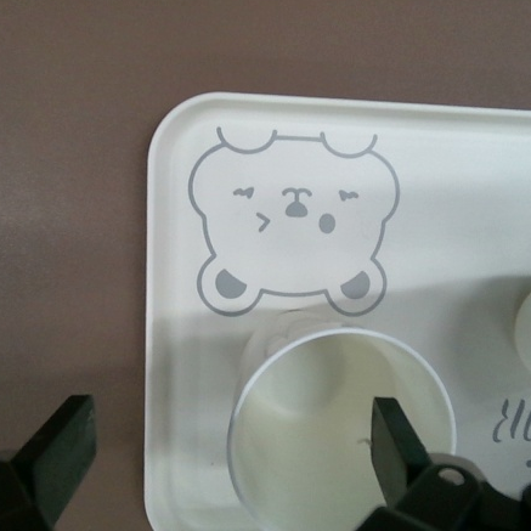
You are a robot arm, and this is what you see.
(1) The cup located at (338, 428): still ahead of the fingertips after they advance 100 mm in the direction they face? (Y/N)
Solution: N
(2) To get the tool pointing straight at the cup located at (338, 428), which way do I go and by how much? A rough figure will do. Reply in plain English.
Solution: In the wrist camera view, aligning the jaws with the cup located at (338, 428) takes a move of 45 mm to the right and 28 mm down.
